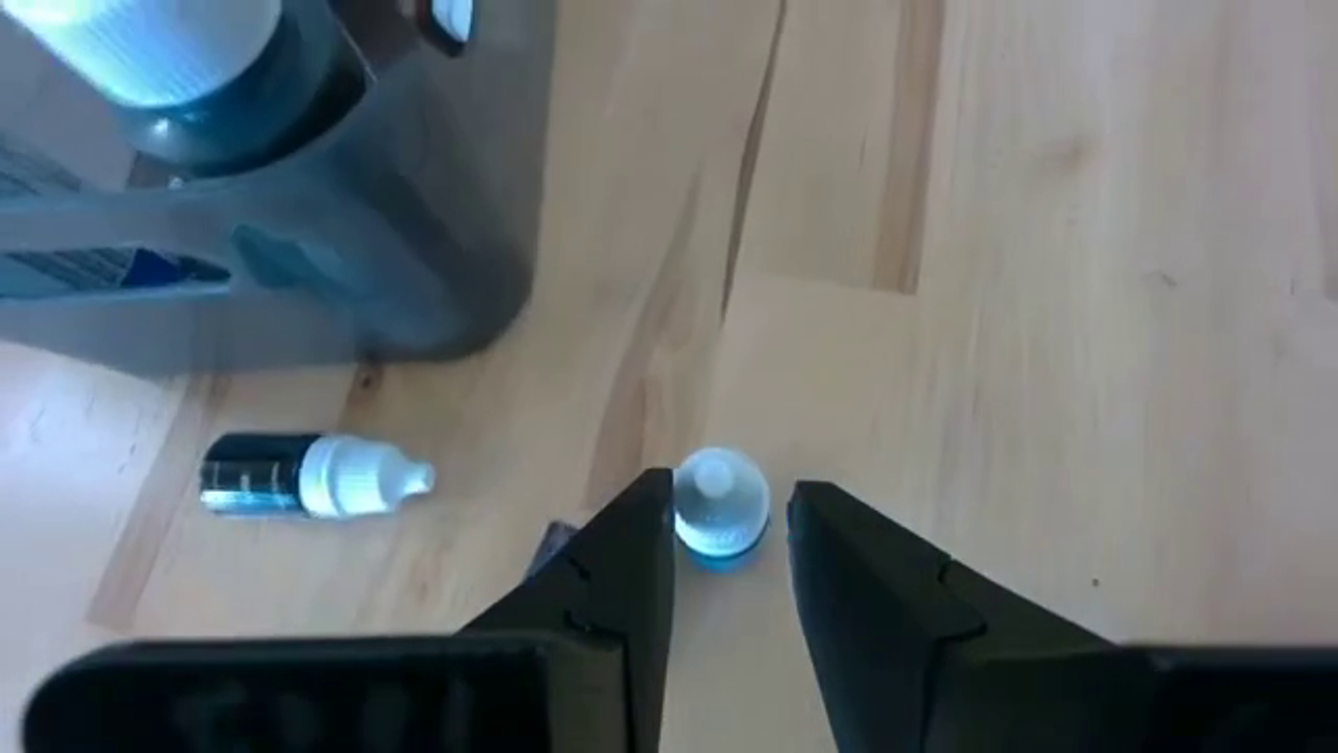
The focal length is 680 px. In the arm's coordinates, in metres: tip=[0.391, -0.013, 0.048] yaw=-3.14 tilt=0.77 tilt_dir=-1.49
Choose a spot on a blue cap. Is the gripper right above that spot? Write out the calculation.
Blue cap: pixel (720, 509)
Spot straight below the gripper: (736, 507)
Offset right in the image ≈ -0.003 m
Offset up in the image ≈ 0.000 m
Image right, in the arm's axes = (cos(yaw), sin(yaw)) = (cos(-3.14), sin(-3.14)) = (-1.000, -0.002)
Image up, in the arm's axes = (-sin(yaw), cos(yaw)) = (0.002, -1.000)
Move = offset right × image right + offset up × image up = -0.003 × (-1.000, -0.002) + 0.000 × (0.002, -1.000) = (0.003, 0.000) m
New position = tip + move = (0.391, -0.013) + (0.003, 0.000) = (0.394, -0.013) m
Distance to move = √(0.003² + 0.000²) = 0.003 m
Lined up (within 0.02 m)? 0.003 < 0.02, so yes
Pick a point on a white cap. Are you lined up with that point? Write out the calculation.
White cap: pixel (314, 480)
Spot straight below the gripper: (736, 507)
Offset right in the image ≈ -0.083 m
Offset up in the image ≈ 0.009 m
Image right, in the arm's axes = (cos(yaw), sin(yaw)) = (cos(-3.14), sin(-3.14)) = (-1.000, -0.002)
Image up, in the arm's axes = (-sin(yaw), cos(yaw)) = (0.002, -1.000)
Move = offset right × image right + offset up × image up = -0.083 × (-1.000, -0.002) + 0.009 × (0.002, -1.000) = (0.083, -0.009) m
New position = tip + move = (0.391, -0.013) + (0.083, -0.009) = (0.474, -0.022) m
Distance to move = √(0.083² + (-0.009)²) = 0.083 m
Lined up (within 0.02 m)? 0.083 ≥ 0.02, so no
